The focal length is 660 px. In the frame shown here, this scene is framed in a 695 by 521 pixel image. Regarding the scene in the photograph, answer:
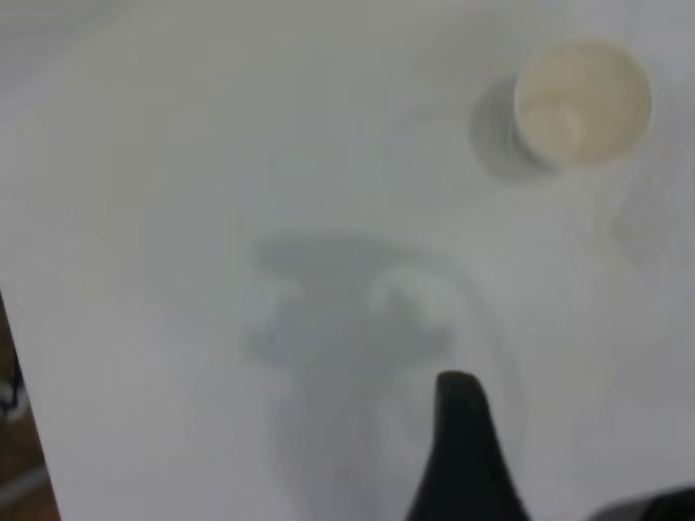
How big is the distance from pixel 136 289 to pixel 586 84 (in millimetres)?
409

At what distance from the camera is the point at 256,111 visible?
0.577 metres

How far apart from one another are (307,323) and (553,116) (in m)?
0.269

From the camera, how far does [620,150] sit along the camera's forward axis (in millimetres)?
514

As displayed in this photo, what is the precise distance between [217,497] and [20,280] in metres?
0.258

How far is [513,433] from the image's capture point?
1.830 feet

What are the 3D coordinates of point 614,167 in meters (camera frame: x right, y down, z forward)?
(0.214, -0.083, 0.554)

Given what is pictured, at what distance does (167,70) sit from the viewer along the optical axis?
58.3 centimetres

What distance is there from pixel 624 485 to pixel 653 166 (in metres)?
0.263

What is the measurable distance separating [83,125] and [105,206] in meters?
0.074

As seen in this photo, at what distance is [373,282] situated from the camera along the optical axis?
0.568 meters

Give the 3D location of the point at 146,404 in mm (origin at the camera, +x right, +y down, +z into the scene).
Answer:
(-181, 118, 582)

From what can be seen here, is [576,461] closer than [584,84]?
No

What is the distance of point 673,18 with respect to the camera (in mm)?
551

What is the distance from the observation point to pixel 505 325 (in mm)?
559

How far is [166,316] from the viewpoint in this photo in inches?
22.88

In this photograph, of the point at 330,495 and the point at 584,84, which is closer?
the point at 584,84

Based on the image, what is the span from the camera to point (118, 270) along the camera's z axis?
23.03 inches

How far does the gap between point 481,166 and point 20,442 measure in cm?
128.9

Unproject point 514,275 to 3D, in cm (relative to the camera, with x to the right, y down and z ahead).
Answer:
(13.4, 0.6, 55.9)

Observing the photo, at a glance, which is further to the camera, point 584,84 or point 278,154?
point 278,154
